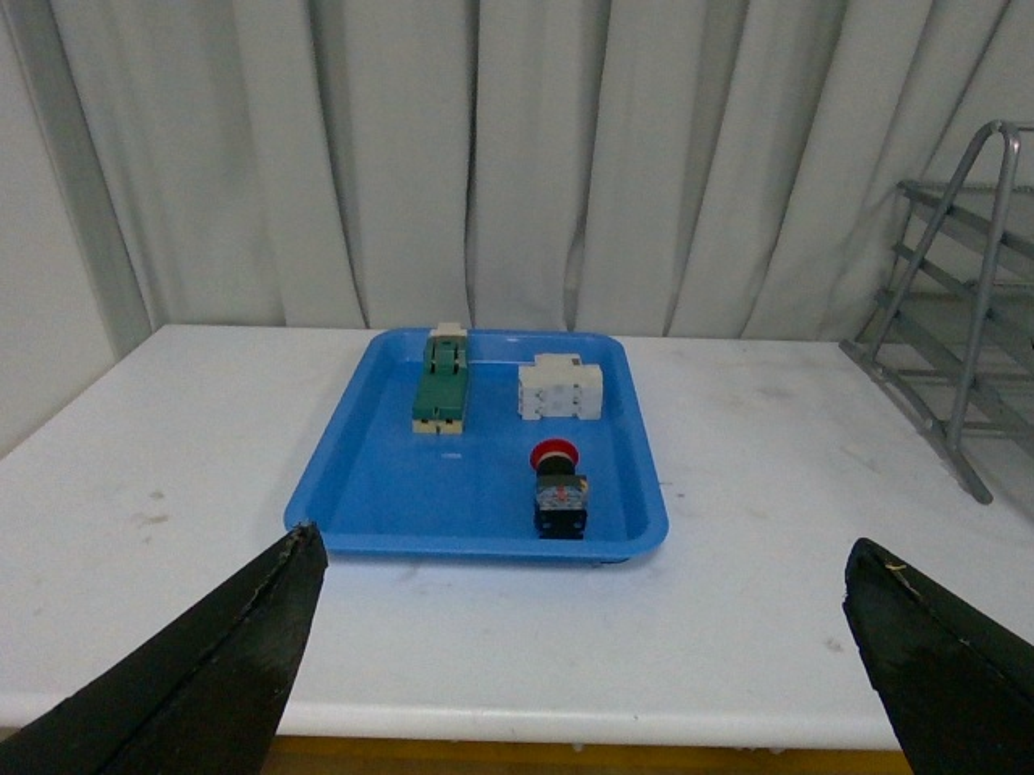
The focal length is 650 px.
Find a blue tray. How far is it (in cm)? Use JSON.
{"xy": [390, 486], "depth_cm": 51.5}
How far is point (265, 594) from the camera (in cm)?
8.1
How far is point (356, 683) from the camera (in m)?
0.369
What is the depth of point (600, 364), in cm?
66.3
